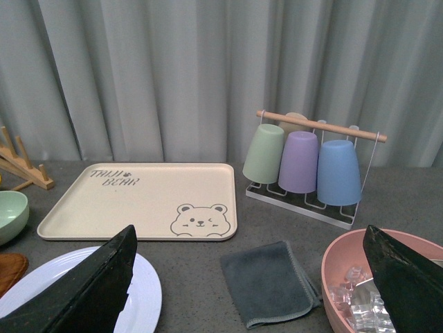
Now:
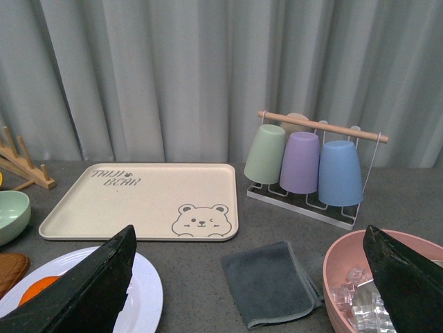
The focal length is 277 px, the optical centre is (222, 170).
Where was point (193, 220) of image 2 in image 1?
[192, 220]
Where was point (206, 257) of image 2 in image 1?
[205, 256]
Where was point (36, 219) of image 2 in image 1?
[34, 219]
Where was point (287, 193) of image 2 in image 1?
[286, 192]
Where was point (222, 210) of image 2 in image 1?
[221, 210]
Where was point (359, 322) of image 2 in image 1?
[357, 321]
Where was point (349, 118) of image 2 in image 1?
[348, 117]
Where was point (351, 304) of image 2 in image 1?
[350, 304]
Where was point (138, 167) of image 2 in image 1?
[137, 167]
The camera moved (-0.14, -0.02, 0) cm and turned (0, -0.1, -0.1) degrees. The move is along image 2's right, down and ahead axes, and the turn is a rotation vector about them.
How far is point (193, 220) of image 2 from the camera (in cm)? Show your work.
In image 1: (192, 220)
Lens distortion: small
Without the rotation = (192, 220) rotated by (0, 0.1, 0.1) degrees = (192, 220)
Shift in x = 192 - 193 = -1 px, too small to triangulate
Depth ~ 56.1 cm
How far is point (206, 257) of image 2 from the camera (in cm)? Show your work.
In image 1: (205, 256)
Lens distortion: small
Without the rotation = (205, 256) rotated by (0, 0.1, 0.1) degrees = (205, 256)
Shift in x = 205 - 206 = -1 px, too small to triangulate
Depth ~ 47.9 cm
